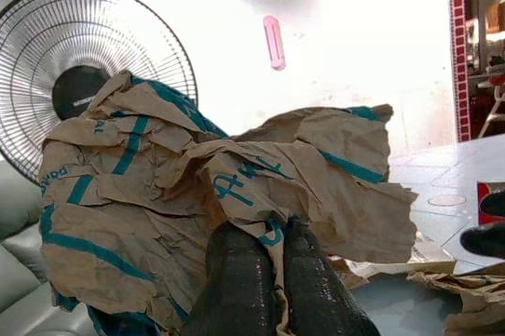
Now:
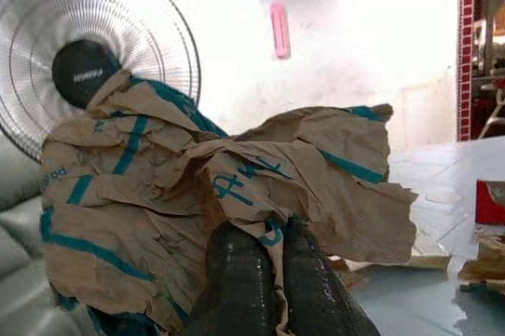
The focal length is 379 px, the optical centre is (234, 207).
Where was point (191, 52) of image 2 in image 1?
[187, 71]
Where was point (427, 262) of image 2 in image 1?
[432, 267]
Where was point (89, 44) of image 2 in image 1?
[87, 69]
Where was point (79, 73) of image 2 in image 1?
[79, 98]
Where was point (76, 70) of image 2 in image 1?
[76, 95]
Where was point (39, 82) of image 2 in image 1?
[40, 110]
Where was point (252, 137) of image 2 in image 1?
on the gripper
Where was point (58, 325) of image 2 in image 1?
out of view
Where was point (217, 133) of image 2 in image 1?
on the gripper
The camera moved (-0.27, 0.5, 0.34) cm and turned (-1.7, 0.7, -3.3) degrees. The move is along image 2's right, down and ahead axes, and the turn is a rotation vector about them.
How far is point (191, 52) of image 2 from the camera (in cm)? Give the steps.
In image 1: (187, 71)
Lens distortion: small
Corrected for the turn = (187, 71) rotated by (1.7, -0.7, 3.3) degrees = (190, 55)
Parallax in y = 55 − 52 = 3 px, too small to triangulate
Depth ≈ 76.3 cm
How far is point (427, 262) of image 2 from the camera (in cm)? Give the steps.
In image 1: (432, 267)
Lens distortion: small
Corrected for the turn = (432, 267) rotated by (1.7, -0.7, 3.3) degrees = (422, 266)
Parallax in x = 422 − 427 = -5 px, too small to triangulate
Depth ≈ 34.6 cm
